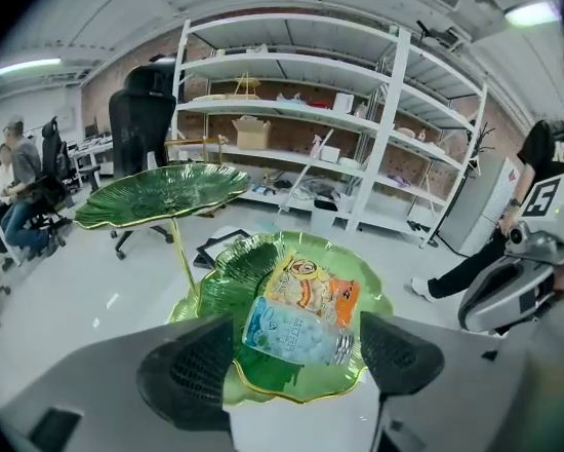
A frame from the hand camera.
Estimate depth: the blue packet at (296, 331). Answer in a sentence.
In this image, the depth of the blue packet at (296, 331) is roughly 10 centimetres.
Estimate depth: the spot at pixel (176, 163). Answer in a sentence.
In this image, the depth of the spot at pixel (176, 163) is roughly 133 centimetres.
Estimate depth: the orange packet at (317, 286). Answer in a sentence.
In this image, the depth of the orange packet at (317, 286) is roughly 15 centimetres.
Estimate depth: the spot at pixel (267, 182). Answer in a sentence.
In this image, the depth of the spot at pixel (267, 182) is roughly 181 centimetres.
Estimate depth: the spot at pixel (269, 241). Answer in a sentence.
In this image, the depth of the spot at pixel (269, 241) is roughly 21 centimetres.
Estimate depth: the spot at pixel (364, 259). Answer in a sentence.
In this image, the depth of the spot at pixel (364, 259) is roughly 115 centimetres.
